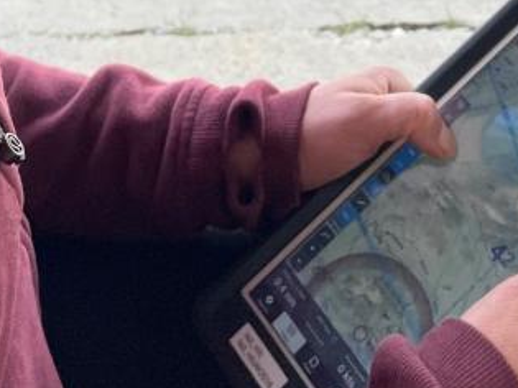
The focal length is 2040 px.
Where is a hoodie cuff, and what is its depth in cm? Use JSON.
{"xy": [263, 152], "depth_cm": 150.1}
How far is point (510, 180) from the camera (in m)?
1.435
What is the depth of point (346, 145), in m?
1.491
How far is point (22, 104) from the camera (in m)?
1.543
